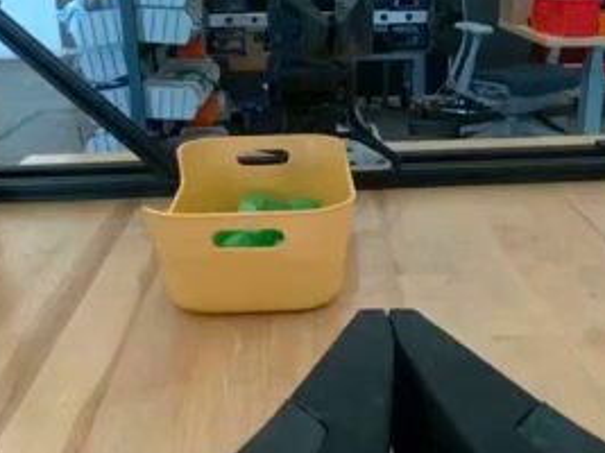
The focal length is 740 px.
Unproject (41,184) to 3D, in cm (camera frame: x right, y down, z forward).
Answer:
(-26.5, -4.3, 75.1)

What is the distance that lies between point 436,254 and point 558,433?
524 mm

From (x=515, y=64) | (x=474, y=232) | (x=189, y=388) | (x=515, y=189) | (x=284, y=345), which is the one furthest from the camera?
(x=515, y=64)

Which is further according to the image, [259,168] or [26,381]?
[259,168]

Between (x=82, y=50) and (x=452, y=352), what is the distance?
286.4cm

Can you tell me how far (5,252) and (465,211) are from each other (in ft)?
1.334

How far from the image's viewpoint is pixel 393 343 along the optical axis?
0.091m

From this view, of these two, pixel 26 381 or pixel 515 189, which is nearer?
pixel 26 381

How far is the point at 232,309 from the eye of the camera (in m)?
0.498

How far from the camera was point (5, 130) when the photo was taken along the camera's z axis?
360.0cm

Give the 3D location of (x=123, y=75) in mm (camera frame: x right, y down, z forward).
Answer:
(-674, -569, 2768)

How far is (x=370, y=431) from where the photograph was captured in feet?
0.223

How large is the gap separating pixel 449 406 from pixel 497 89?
3.731 meters

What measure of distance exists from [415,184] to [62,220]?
345mm

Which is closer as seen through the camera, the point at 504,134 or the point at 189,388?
the point at 189,388

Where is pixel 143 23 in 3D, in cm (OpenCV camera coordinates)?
(-58.4, -74.9, 270.2)

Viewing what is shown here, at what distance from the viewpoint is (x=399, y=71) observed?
425.0 cm

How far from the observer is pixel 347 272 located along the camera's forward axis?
55.9 centimetres

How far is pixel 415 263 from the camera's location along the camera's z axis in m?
0.572

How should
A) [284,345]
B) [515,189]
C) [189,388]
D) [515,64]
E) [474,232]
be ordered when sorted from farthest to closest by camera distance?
1. [515,64]
2. [515,189]
3. [474,232]
4. [284,345]
5. [189,388]

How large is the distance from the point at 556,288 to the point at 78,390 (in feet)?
1.077

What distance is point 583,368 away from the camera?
42.9 cm

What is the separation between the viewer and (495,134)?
144.89 inches
